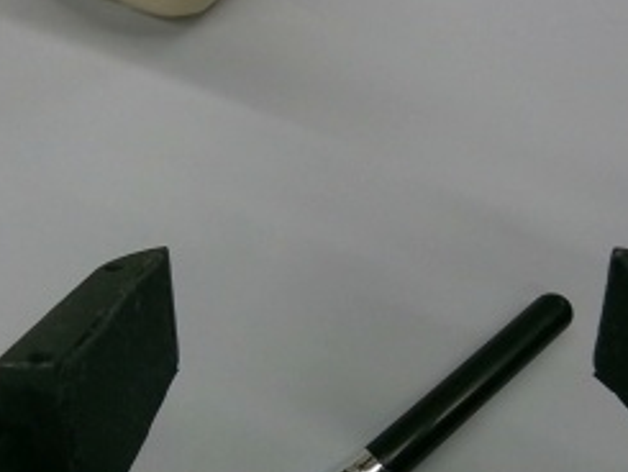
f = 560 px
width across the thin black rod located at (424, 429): 11mm
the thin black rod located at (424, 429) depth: 141mm
